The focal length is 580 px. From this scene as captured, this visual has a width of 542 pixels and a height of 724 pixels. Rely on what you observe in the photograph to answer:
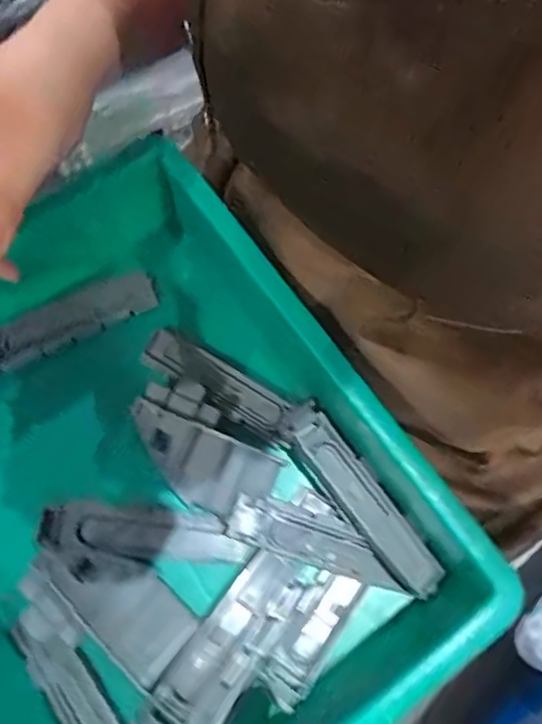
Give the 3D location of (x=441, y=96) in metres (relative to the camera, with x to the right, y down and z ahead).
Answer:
(0.059, -0.092, 0.203)

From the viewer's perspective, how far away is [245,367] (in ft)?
1.34

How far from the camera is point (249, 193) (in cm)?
37.5

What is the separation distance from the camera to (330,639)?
349mm

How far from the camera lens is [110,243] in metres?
0.41

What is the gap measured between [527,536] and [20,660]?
0.33 metres

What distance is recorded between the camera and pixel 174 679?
0.33 m

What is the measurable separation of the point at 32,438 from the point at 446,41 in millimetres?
334

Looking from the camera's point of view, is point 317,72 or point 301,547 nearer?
point 317,72

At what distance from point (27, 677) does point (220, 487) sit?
15.4cm

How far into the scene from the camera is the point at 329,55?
8.04 inches

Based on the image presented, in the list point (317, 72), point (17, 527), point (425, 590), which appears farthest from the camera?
point (17, 527)

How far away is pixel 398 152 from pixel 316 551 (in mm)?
236

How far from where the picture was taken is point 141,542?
1.181 feet

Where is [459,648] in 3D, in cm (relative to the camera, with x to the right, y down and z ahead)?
(9.4, 14.2, 28.9)

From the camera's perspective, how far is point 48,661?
0.35 metres

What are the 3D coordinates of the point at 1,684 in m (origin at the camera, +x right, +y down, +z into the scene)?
(-0.150, 0.180, 0.326)

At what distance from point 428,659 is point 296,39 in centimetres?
28.4

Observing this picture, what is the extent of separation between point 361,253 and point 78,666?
299 mm

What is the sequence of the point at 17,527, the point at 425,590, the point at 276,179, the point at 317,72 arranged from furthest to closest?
1. the point at 17,527
2. the point at 425,590
3. the point at 276,179
4. the point at 317,72

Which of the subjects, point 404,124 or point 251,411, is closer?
point 404,124

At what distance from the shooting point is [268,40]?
0.21m

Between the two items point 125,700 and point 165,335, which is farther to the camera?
point 165,335
